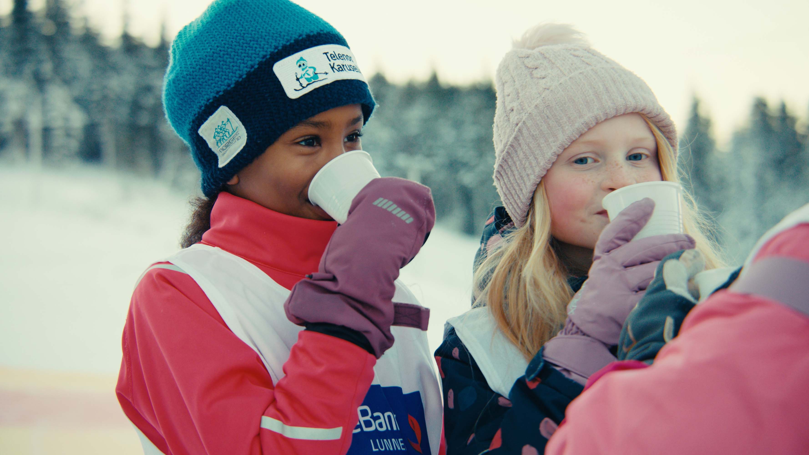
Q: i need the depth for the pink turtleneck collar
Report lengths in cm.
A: 76.1 cm
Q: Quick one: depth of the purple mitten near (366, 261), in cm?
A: 61.6 cm
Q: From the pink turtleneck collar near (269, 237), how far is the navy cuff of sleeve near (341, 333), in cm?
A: 21.1 cm
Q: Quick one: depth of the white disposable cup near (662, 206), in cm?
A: 64.4 cm
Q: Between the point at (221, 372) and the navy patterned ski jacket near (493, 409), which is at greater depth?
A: the navy patterned ski jacket near (493, 409)
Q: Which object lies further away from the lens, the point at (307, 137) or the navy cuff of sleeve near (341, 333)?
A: the point at (307, 137)
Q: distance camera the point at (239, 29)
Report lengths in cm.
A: 76.7 cm
